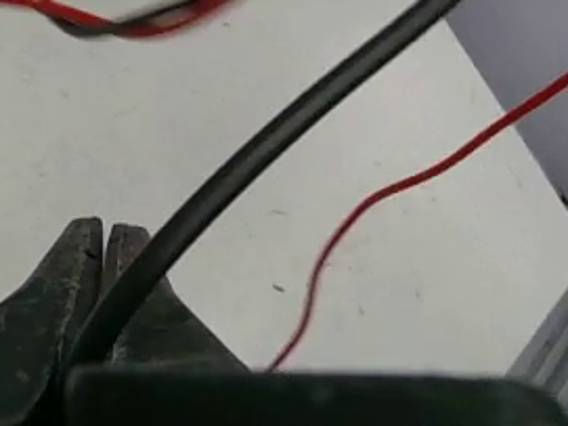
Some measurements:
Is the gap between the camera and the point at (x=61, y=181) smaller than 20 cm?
No

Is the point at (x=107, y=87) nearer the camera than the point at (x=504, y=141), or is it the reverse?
The point at (x=107, y=87), it seems.

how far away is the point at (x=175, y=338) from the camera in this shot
Looks like 9.2 cm.

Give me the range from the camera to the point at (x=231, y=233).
I'd estimate 48.5 cm.

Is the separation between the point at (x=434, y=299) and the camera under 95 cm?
Yes

